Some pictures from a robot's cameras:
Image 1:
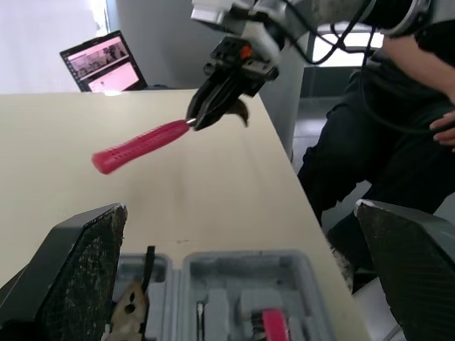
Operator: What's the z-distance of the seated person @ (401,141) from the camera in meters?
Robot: 0.879 m
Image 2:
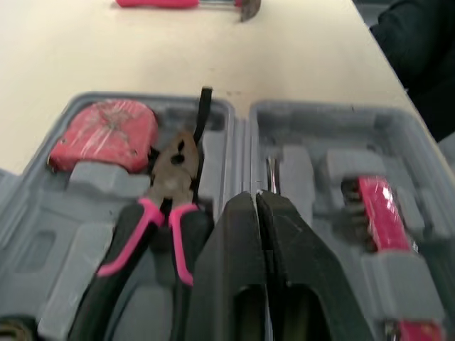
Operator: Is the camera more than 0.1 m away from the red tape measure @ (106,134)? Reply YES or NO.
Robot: YES
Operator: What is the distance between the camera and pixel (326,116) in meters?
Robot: 0.194 m
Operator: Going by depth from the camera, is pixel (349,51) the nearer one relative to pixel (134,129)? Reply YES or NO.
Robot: NO
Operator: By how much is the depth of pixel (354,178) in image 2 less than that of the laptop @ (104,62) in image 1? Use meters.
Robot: 0.843 m
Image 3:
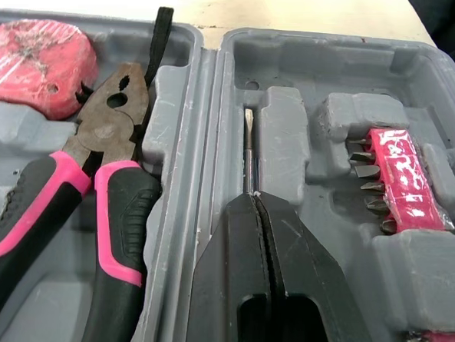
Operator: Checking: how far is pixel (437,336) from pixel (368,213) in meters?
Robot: 0.043 m
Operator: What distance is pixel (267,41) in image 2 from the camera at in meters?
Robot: 0.290 m
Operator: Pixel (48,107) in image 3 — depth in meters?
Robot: 0.124 m
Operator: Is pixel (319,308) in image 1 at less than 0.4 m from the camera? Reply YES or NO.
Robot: YES
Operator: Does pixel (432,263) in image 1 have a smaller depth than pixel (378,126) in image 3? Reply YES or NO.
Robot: YES
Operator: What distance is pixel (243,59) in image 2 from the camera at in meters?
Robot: 0.268 m
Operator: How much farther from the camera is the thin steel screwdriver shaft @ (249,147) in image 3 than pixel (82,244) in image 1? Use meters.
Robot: 0.049 m
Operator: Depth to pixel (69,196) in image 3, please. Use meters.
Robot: 0.101 m
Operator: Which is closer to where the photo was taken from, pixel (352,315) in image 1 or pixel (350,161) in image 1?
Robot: pixel (352,315) in image 1
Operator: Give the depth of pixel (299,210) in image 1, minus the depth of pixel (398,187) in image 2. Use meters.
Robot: 0.240 m
